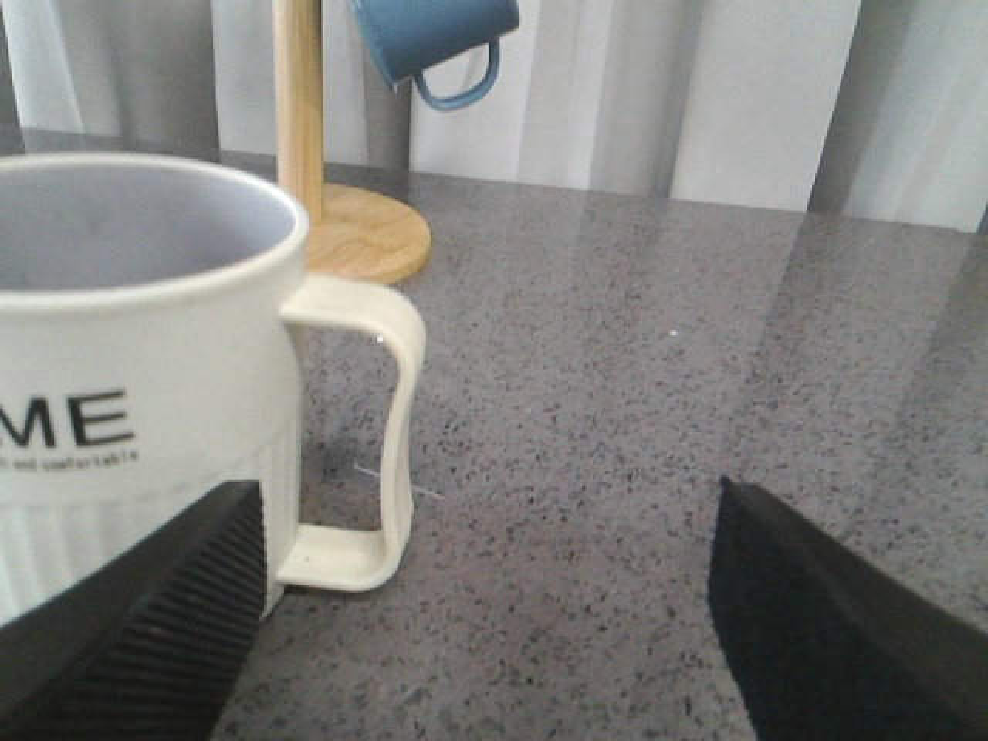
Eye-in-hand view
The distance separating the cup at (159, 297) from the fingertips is 2.7 inches.
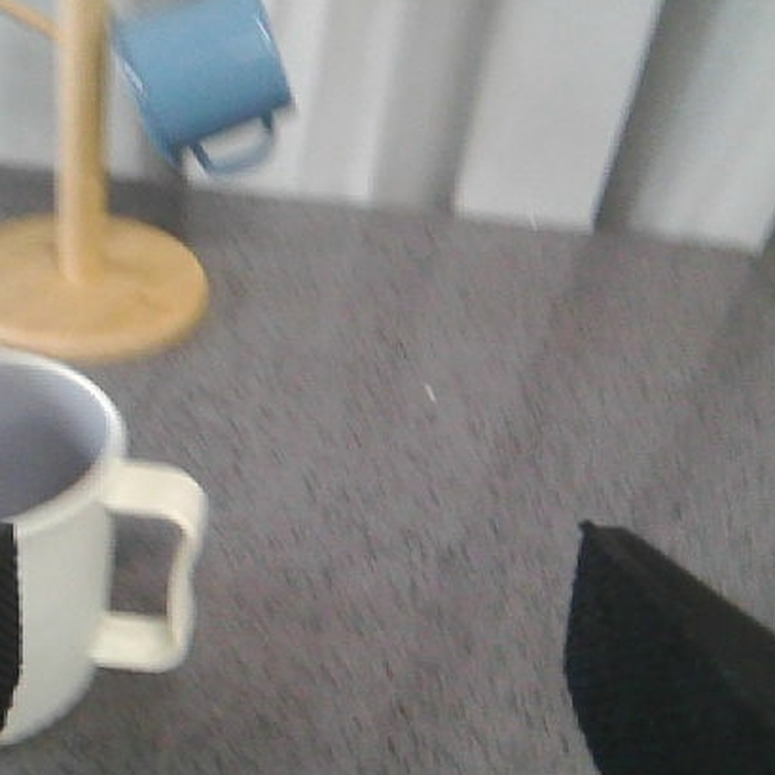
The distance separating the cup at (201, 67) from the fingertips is 13.3 inches.
